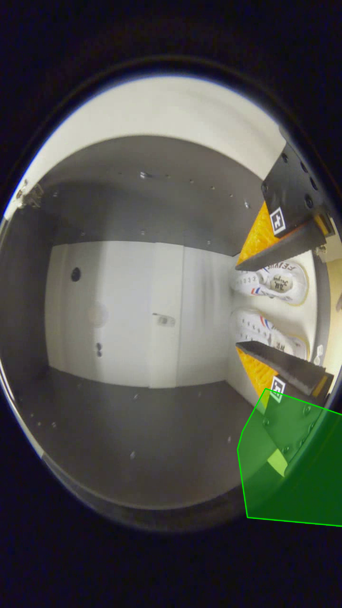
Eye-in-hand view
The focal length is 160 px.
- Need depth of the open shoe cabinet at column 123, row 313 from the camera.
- 32.2 centimetres
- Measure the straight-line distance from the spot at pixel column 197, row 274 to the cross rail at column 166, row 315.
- 12.4 centimetres
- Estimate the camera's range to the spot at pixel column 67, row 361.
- 28.8 centimetres
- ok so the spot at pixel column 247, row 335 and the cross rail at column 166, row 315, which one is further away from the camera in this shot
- the cross rail at column 166, row 315
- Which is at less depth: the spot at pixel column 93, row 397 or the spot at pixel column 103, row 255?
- the spot at pixel column 93, row 397
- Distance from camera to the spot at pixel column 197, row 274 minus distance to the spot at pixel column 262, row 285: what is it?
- 12.5 centimetres
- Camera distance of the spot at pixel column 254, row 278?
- 25.2 centimetres
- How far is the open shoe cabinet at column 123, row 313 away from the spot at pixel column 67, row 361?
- 24.5 centimetres
